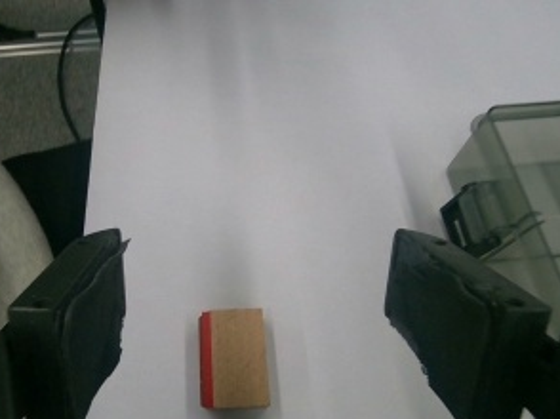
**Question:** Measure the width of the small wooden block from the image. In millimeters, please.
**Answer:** 24 mm

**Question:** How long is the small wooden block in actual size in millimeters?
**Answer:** 34 mm

